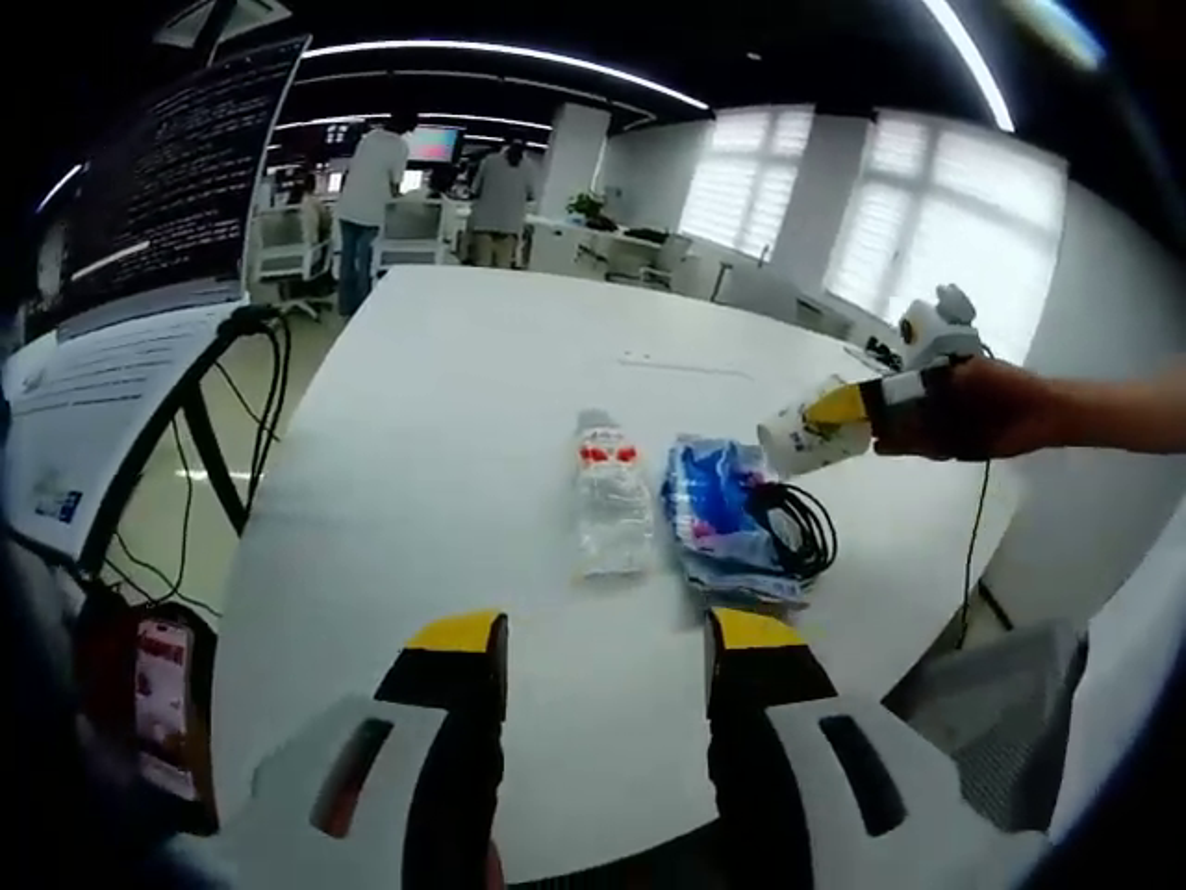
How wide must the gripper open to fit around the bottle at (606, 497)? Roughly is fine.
5 cm.
